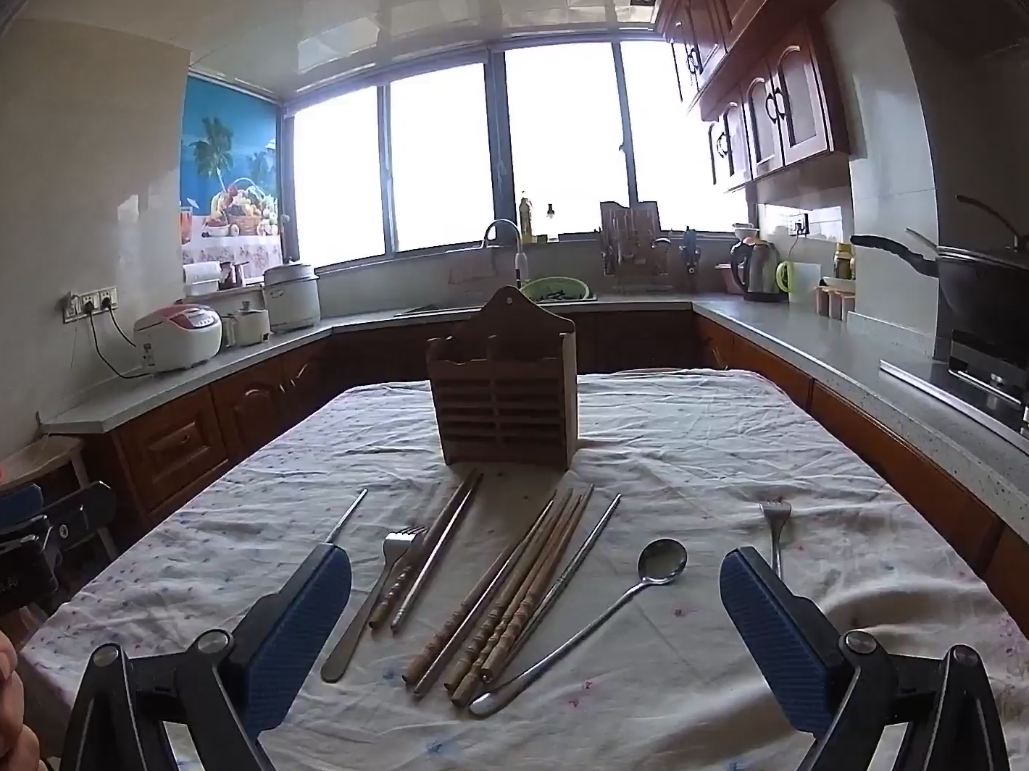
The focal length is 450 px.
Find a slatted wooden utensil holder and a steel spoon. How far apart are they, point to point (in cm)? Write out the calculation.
Slatted wooden utensil holder: at (501, 377), depth ~ 44.9 cm
Steel spoon: at (661, 560), depth ~ 29.3 cm
Difference in the image plane ~ 18.6 cm
Depth difference = 44.9 - 29.3 = 15.6 cm
Total distance = sqrt(difference in the image plane**2 + depth difference**2) = sqrt(18.6**2 + 15.6**2) = 24.3 cm
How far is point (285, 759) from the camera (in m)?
0.15
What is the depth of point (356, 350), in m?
1.71
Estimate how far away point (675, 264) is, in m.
1.80
